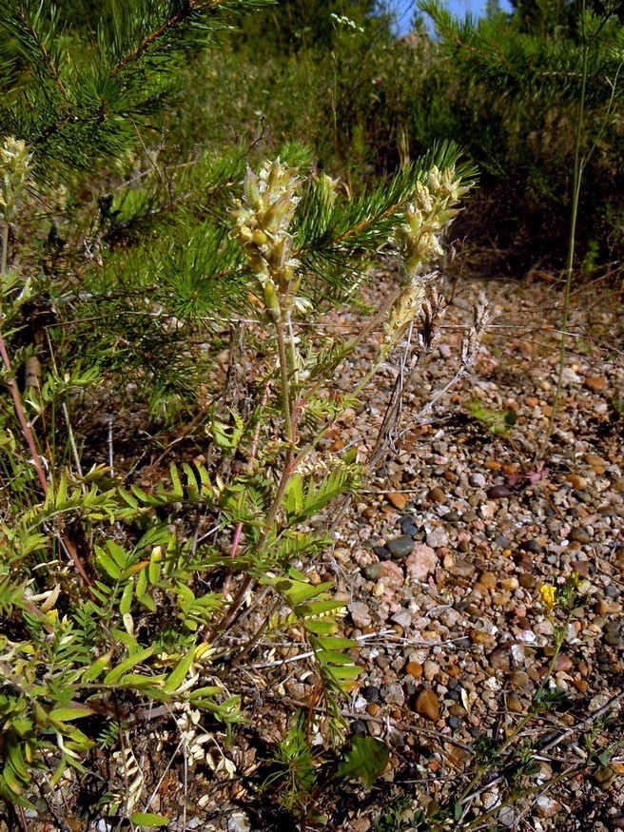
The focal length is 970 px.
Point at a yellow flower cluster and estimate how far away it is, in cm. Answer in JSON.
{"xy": [270, 231], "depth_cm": 45.1}
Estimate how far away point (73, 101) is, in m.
0.67
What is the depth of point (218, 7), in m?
0.65
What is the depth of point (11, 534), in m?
0.56
